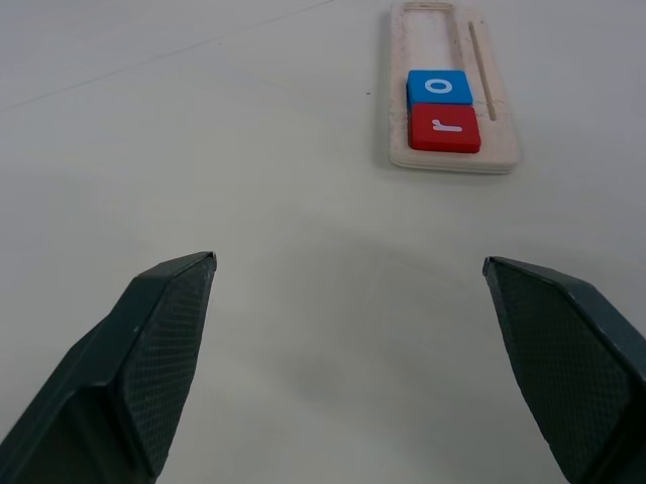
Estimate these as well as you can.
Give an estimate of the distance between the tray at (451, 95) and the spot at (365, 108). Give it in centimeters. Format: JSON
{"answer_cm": 4.8}
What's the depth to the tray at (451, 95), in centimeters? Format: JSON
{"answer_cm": 21.3}
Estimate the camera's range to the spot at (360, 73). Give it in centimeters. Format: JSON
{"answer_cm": 25.0}
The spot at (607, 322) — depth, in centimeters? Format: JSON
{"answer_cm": 6.4}
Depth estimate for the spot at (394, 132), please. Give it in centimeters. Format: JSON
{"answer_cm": 21.0}
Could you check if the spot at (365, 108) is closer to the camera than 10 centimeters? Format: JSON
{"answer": false}
